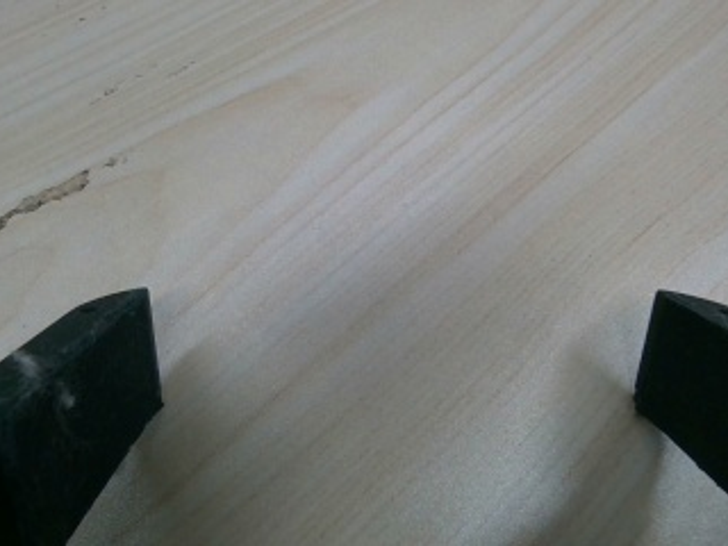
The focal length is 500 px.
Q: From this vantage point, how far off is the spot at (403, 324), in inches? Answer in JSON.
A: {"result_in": 4.2}
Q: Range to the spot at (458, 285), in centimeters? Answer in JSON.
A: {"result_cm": 11.2}
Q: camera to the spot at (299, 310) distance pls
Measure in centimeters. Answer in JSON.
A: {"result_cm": 10.9}
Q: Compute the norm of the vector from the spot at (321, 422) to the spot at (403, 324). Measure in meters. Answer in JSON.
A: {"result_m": 0.027}
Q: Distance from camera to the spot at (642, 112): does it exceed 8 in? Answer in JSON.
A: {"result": false}
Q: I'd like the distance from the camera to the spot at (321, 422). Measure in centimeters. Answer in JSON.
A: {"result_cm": 9.9}
